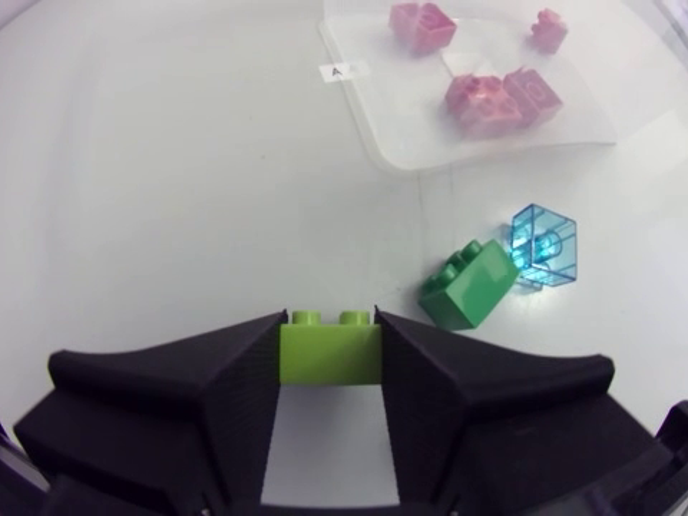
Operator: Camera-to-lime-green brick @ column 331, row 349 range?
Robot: approximately 9.8 cm
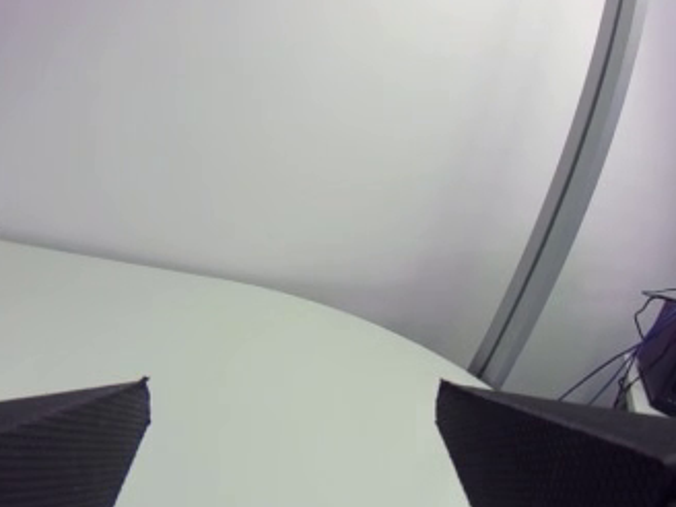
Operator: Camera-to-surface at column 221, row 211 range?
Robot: approximately 76.5 cm
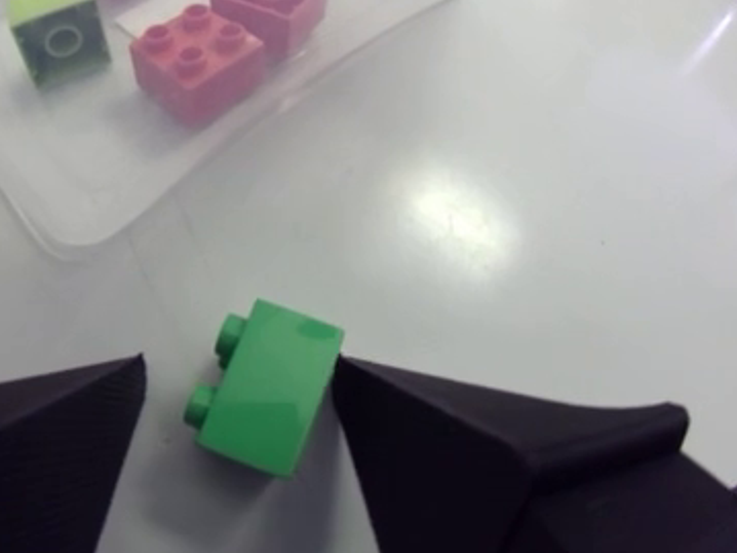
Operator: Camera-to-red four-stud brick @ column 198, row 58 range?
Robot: approximately 12.1 cm
